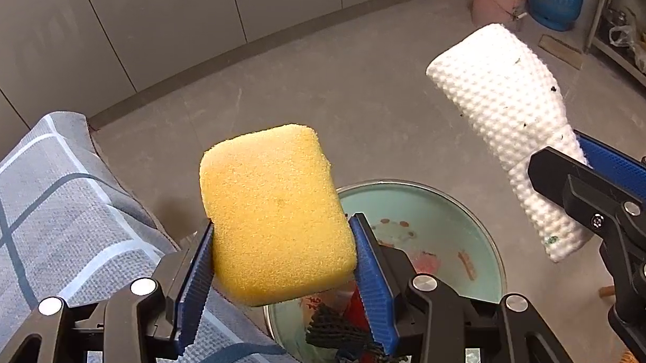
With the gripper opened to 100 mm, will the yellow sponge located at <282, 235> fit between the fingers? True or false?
true
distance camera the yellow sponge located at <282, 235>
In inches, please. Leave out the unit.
4.2
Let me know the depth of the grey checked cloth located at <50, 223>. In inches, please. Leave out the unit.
8.4
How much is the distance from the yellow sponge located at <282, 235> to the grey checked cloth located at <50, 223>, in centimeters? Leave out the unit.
21.9
